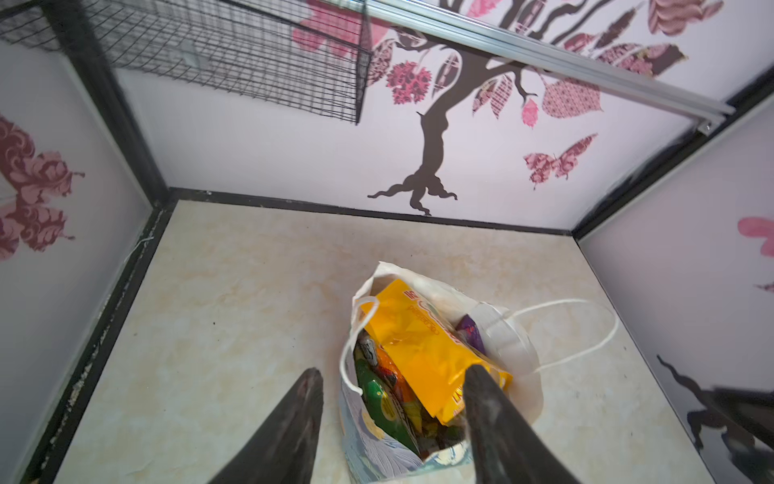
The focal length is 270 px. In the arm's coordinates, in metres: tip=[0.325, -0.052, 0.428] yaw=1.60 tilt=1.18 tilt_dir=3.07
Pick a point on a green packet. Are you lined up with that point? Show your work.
Green packet: pixel (383, 405)
Spot straight below the gripper: (318, 455)
Gap right in the image ~ 0.051 m
Gap up in the image ~ 0.031 m
Image right, in the arm's axes = (cos(yaw), sin(yaw)) = (cos(1.60), sin(1.60)) = (-0.029, 1.000)
Image up, in the arm's axes = (-sin(yaw), cos(yaw)) = (-1.000, -0.029)
Move = gap right * image right + gap up * image up = 0.051 * (-0.029, 1.000) + 0.031 * (-1.000, -0.029) = (-0.032, 0.050) m
Target = tip + move = (0.325, -0.052) + (-0.032, 0.050) = (0.293, -0.002) m
Distance to move = sqrt((-0.032)**2 + 0.050**2) = 0.059 m
Lined up (within 0.02 m)? 0.059 >= 0.02, so no
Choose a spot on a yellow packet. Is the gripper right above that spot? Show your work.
Yellow packet: pixel (406, 326)
Spot straight below the gripper: (318, 455)
Gap right in the image ~ 0.055 m
Gap up in the image ~ 0.081 m
Image right, in the arm's axes = (cos(yaw), sin(yaw)) = (cos(1.60), sin(1.60)) = (-0.029, 1.000)
Image up, in the arm's axes = (-sin(yaw), cos(yaw)) = (-1.000, -0.029)
Move = gap right * image right + gap up * image up = 0.055 * (-0.029, 1.000) + 0.081 * (-1.000, -0.029) = (-0.083, 0.053) m
Target = tip + move = (0.325, -0.052) + (-0.083, 0.053) = (0.242, 0.001) m
Distance to move = sqrt((-0.083)**2 + 0.053**2) = 0.098 m
Lined up (within 0.02 m)? 0.098 >= 0.02, so no
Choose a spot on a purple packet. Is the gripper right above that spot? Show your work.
Purple packet: pixel (471, 335)
Spot straight below the gripper: (318, 455)
Gap right in the image ~ 0.176 m
Gap up in the image ~ 0.114 m
Image right, in the arm's axes = (cos(yaw), sin(yaw)) = (cos(1.60), sin(1.60)) = (-0.029, 1.000)
Image up, in the arm's axes = (-sin(yaw), cos(yaw)) = (-1.000, -0.029)
Move = gap right * image right + gap up * image up = 0.176 * (-0.029, 1.000) + 0.114 * (-1.000, -0.029) = (-0.119, 0.173) m
Target = tip + move = (0.325, -0.052) + (-0.119, 0.173) = (0.206, 0.121) m
Distance to move = sqrt((-0.119)**2 + 0.173**2) = 0.210 m
Lined up (within 0.02 m)? 0.210 >= 0.02, so no
